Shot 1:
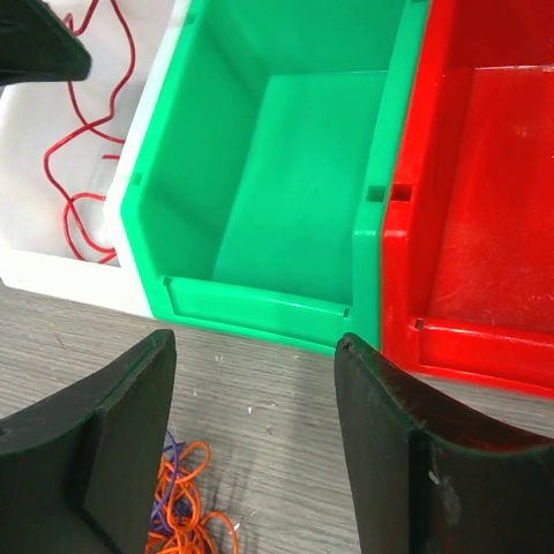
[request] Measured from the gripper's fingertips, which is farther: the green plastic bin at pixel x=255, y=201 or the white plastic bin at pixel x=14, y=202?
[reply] The white plastic bin
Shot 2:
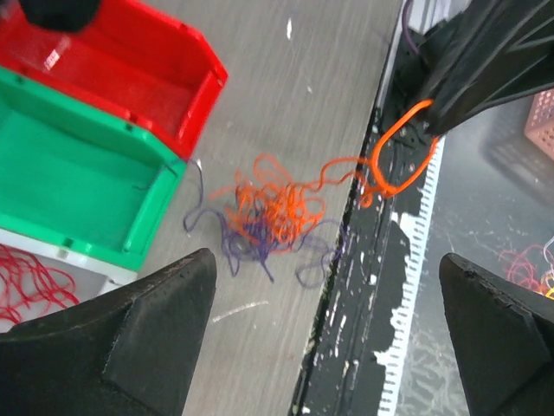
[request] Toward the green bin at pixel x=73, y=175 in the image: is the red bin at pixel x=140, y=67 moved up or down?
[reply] Down
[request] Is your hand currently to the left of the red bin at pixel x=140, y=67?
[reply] Nope
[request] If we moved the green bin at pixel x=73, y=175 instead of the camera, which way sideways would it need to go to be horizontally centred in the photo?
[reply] Right
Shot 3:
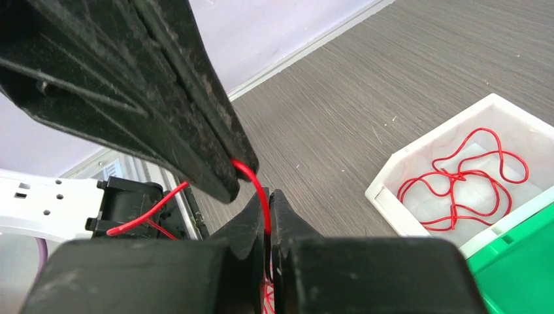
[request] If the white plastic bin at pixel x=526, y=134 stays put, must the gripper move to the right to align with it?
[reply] Yep
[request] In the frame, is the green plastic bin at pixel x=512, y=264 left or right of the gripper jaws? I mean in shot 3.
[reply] Right
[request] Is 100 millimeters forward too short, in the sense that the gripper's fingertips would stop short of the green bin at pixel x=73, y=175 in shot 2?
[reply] Yep
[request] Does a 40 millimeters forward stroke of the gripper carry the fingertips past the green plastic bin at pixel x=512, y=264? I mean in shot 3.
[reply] Yep
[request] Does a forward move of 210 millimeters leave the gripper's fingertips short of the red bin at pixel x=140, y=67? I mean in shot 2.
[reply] Yep
